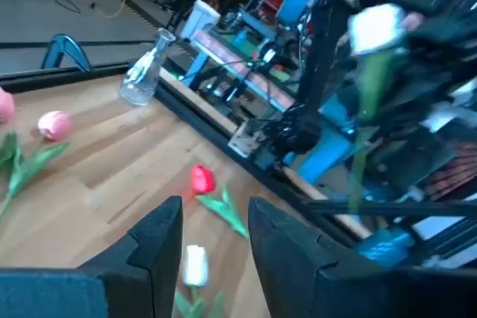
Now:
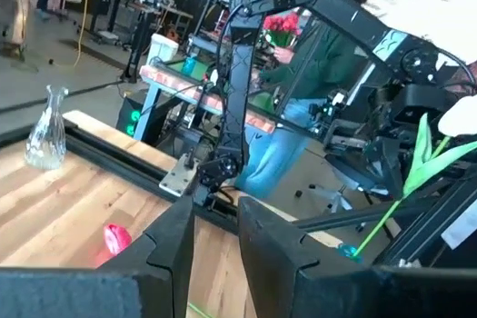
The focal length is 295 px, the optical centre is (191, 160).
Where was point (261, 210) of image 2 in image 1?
on the gripper
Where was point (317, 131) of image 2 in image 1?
[350, 132]
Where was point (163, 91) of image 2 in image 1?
[212, 59]
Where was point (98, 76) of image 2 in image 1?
[137, 31]
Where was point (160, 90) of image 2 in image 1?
[209, 58]
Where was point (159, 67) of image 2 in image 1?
[213, 35]
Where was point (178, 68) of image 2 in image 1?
[229, 40]
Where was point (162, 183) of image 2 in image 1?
[231, 143]
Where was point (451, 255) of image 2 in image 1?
hidden
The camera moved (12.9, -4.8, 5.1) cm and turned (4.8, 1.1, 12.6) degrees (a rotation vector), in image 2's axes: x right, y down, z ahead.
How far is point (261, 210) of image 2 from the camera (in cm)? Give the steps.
Match in image 1: it moves with the camera, so can't triangulate
Estimated depth ~ 9.1 cm
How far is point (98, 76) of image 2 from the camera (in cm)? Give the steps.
Match in image 1: (137, 31)
Lens distortion: small
Corrected for the turn = (137, 31) rotated by (-4.8, -1.1, -12.6) degrees = (109, 74)
Parallax in x = 109 - 98 = 11 px
Pixels from centre = 109 - 191 = -82 px
Depth = (focal length * move right - pixels from centre * move ahead) / parallax = (295 * 12.9 - (-82) * 5.1) / 11 = (3805.5 - (-418.2)) / 11 = 4223.7 / 11 = 384.0 cm
